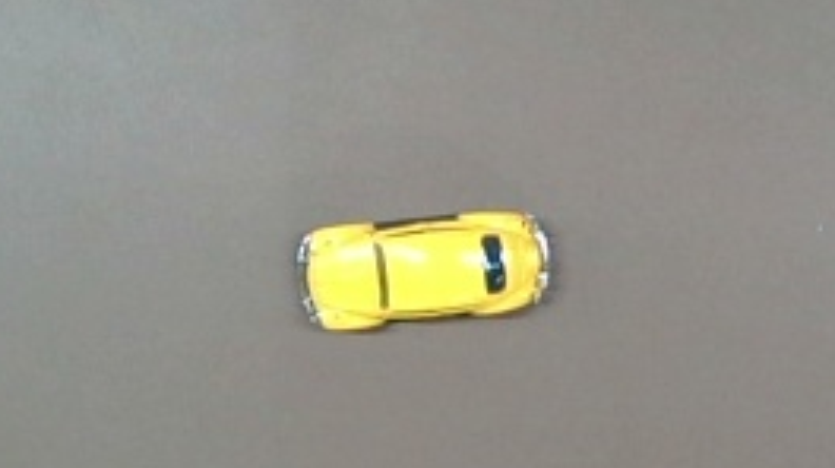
[request] Measure the width of the yellow beetle car from the image.
[reply] Probably around 43mm.
[request] For this image, determine the depth of the yellow beetle car.
[reply] Depth: 540mm.
[request] The yellow beetle car length?
[reply] Roughly 112mm at its longest.
